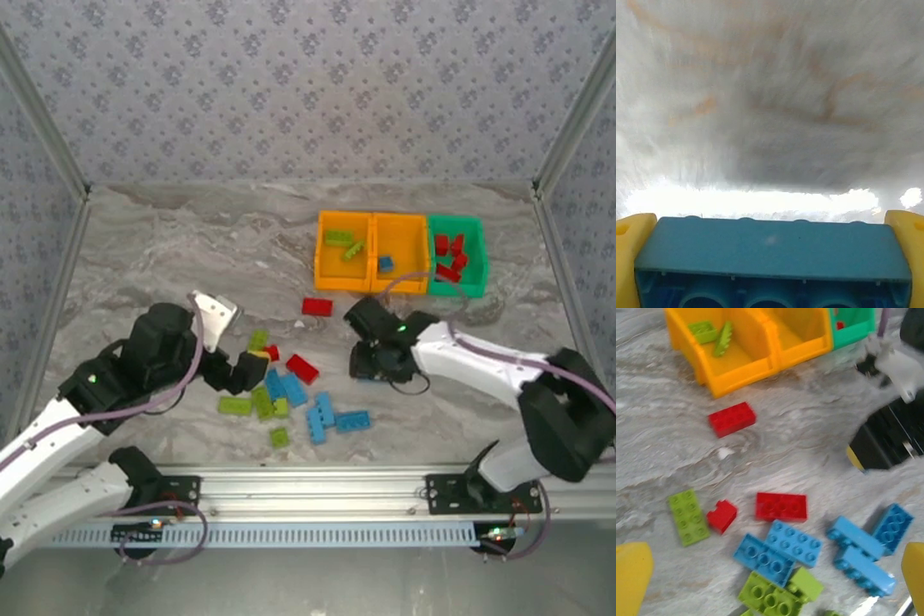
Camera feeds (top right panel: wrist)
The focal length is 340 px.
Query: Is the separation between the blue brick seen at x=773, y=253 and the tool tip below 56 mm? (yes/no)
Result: yes
